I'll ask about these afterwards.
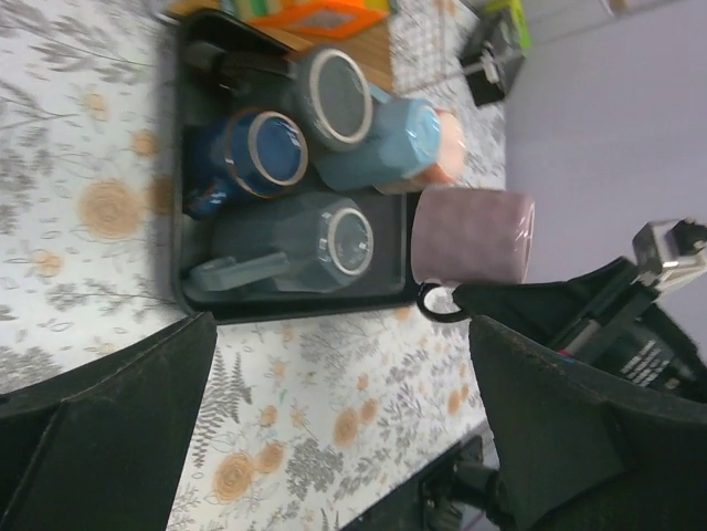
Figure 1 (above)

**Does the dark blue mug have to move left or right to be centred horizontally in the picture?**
right

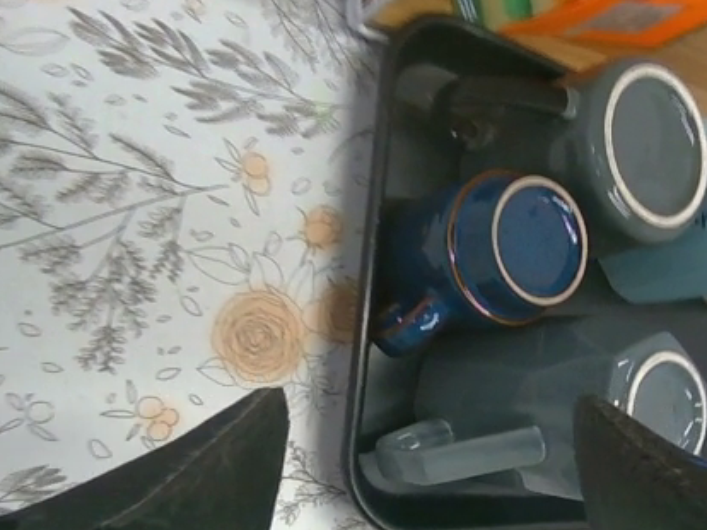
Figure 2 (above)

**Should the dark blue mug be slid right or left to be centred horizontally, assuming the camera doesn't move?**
left

